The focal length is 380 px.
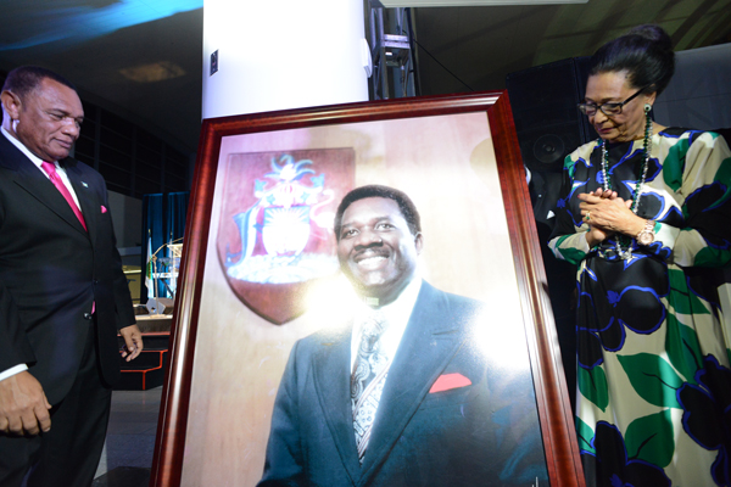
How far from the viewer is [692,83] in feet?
10.0

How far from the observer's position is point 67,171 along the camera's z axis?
968 millimetres

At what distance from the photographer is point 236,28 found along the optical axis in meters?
1.31

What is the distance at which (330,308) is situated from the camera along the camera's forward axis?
2.10 feet

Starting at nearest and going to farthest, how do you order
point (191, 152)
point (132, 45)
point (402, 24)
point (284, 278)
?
1. point (284, 278)
2. point (402, 24)
3. point (132, 45)
4. point (191, 152)

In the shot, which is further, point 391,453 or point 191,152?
point 191,152

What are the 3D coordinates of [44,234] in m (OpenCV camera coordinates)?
(-0.71, -0.02, 0.83)

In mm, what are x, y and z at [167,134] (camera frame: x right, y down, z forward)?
(-5047, -2780, 9609)

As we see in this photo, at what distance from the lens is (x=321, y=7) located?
1.28 meters

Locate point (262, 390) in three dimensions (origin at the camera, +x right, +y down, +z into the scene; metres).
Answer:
(-0.17, 0.24, 0.61)

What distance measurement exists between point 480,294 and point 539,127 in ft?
4.98

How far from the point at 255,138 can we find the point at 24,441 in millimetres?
757

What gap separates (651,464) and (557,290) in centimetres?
60

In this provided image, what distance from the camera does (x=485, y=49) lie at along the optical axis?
6.88m

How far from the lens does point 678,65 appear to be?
3170 millimetres

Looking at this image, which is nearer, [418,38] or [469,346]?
[469,346]

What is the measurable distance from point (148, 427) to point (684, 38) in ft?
30.3

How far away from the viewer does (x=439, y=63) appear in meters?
7.05

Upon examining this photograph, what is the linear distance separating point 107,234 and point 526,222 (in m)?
1.01

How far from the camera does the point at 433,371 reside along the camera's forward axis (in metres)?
0.58

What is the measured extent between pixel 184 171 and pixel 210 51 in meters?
10.7

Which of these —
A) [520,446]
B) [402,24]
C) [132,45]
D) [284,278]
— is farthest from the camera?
[132,45]

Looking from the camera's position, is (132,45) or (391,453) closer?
(391,453)
